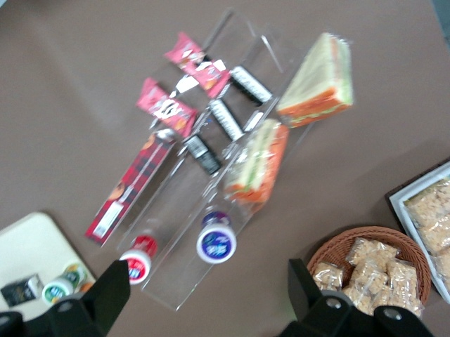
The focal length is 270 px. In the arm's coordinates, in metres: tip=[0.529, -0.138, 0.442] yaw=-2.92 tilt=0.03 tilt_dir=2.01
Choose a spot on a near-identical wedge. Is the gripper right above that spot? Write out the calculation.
Near-identical wedge: at (317, 81)
Spot straight below the gripper: (221, 172)
Offset right in the image ≈ 0.132 m
Offset up in the image ≈ 0.132 m
Image right, in the arm's axes = (cos(yaw), sin(yaw)) = (cos(-2.92), sin(-2.92)) = (-0.976, -0.220)
Image up, in the arm's axes = (-sin(yaw), cos(yaw)) = (0.220, -0.976)
Move = offset right × image right + offset up × image up = 0.132 × (-0.976, -0.220) + 0.132 × (0.220, -0.976) = (-0.100, -0.158) m
Target = tip + move = (0.529, -0.138) + (-0.100, -0.158) = (0.429, -0.296) m
Distance to move = √((-0.100)² + (-0.158)²) = 0.187 m
Lined up (within 0.02 m)? 0.187 ≥ 0.02, so no
